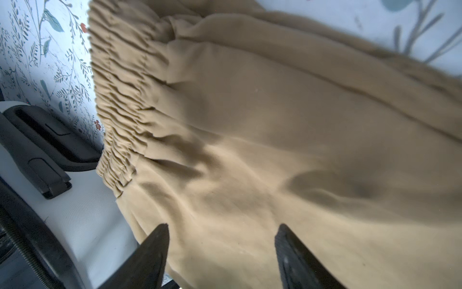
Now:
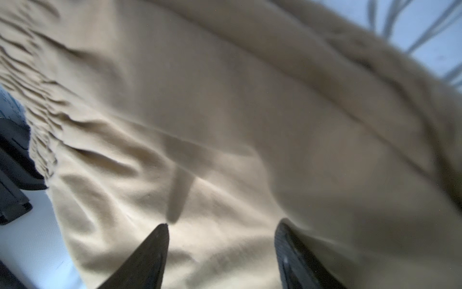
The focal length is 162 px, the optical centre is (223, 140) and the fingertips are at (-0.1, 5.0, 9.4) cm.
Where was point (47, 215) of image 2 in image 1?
[84, 194]
